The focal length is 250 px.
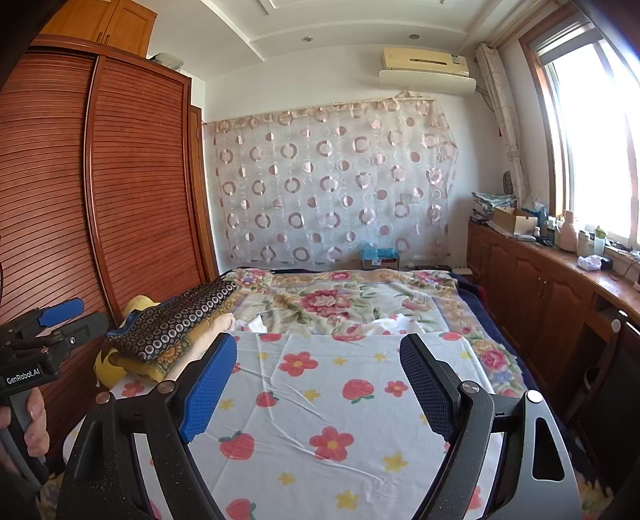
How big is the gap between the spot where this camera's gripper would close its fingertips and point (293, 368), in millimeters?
354

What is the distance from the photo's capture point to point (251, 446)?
0.27 m

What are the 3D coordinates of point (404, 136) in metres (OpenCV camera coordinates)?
(0.741, -1.158, 1.837)

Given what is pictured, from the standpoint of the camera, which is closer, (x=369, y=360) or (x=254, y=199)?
(x=369, y=360)

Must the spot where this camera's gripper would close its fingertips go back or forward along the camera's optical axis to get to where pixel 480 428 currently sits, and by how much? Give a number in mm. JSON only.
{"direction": "back", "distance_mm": 73}

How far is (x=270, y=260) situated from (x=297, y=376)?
6.262ft

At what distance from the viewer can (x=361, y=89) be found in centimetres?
183.6

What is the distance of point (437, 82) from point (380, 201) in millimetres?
1295

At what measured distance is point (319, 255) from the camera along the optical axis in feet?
7.20

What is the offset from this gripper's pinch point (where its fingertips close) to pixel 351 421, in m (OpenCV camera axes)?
(0.047, 0.177, 0.183)

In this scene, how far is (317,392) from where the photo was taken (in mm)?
381

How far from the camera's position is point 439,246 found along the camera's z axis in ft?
6.64

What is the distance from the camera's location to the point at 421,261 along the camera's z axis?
2.08 metres

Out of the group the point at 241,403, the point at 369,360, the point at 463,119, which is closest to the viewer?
the point at 241,403

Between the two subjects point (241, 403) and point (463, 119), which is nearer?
point (241, 403)

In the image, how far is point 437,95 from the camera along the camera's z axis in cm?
168.9

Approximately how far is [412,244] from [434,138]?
0.98 m

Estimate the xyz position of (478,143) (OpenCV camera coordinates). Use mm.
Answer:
(1478, -1182, 1737)

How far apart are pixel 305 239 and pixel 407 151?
1.18 meters

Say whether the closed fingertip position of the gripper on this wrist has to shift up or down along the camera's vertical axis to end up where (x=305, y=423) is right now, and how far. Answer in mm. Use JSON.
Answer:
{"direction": "down", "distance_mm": 180}

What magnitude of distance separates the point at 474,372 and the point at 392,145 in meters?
2.00

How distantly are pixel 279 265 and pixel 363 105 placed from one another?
5.371 ft

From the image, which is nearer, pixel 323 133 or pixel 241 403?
pixel 241 403

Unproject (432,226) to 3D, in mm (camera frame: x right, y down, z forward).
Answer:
(991, -391, 1994)

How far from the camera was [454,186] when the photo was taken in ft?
6.16

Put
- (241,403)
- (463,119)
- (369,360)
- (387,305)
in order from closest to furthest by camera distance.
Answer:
(241,403)
(369,360)
(387,305)
(463,119)

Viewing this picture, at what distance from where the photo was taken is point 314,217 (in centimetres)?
212.1
